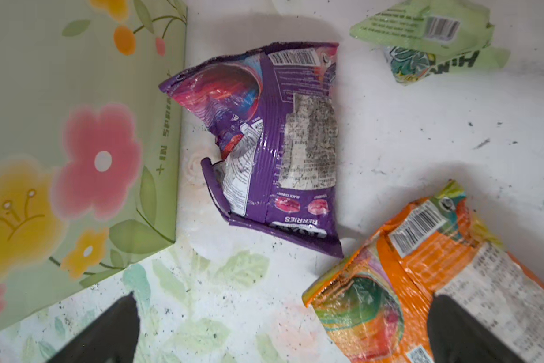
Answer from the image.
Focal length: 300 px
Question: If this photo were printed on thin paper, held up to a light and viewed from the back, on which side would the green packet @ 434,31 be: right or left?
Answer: left

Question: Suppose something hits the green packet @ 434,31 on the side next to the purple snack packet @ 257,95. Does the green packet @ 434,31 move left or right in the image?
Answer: right

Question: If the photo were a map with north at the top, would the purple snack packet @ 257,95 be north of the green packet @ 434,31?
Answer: no

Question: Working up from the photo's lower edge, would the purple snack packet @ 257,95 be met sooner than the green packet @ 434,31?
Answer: yes

